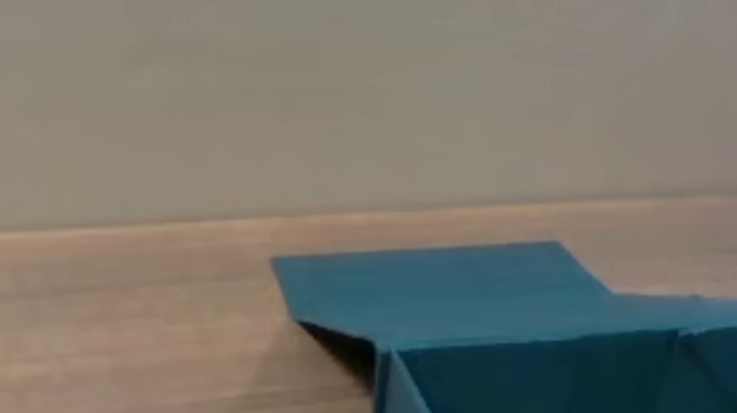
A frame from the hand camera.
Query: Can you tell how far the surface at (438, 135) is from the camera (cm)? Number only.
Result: 65.1
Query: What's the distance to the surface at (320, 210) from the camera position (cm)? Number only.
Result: 65.0
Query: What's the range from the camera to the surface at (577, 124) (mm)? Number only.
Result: 678
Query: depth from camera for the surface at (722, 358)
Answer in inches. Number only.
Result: 14.5
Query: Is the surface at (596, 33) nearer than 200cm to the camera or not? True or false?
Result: True.
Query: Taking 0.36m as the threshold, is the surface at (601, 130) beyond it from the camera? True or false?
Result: True.
